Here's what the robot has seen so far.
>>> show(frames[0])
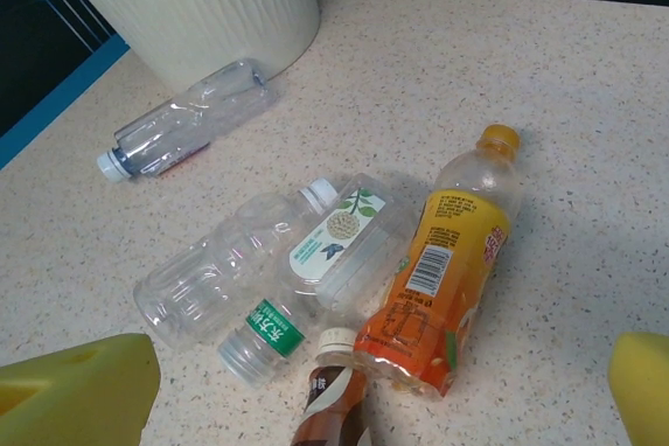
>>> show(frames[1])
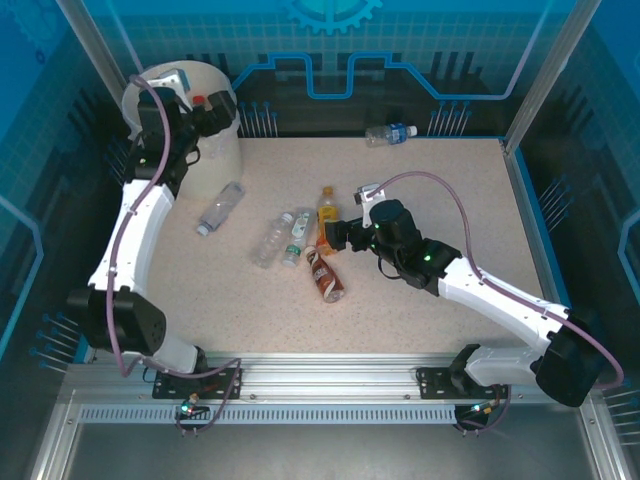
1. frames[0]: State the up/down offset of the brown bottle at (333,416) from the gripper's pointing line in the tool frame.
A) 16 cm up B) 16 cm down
B)
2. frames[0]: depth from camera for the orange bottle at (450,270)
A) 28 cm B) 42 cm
A)
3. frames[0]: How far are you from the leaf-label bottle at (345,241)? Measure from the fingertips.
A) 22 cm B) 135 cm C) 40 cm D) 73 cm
A)
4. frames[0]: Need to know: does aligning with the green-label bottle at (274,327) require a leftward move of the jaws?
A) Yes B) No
A)
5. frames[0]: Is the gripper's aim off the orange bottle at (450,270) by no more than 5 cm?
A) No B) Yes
A)
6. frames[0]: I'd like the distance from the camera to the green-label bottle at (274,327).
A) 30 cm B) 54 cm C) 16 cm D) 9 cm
A)
